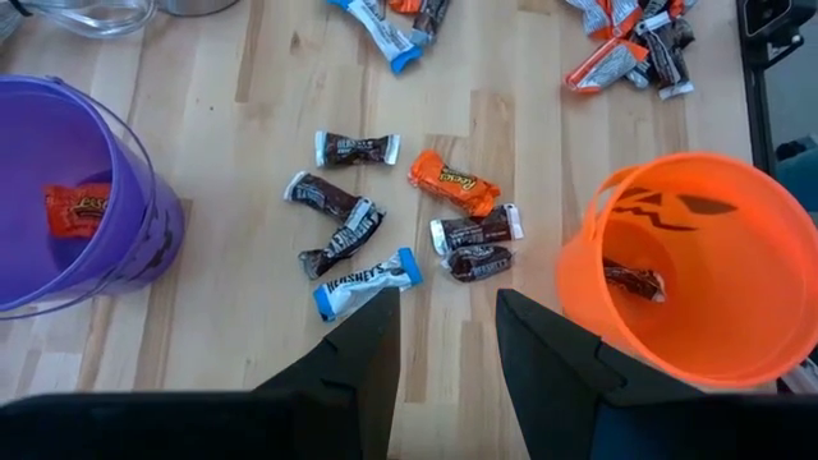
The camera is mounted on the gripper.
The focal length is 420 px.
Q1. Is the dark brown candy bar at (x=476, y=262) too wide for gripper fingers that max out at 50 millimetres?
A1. no

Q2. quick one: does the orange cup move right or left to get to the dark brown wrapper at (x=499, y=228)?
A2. left

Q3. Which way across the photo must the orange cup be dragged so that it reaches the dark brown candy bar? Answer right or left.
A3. left

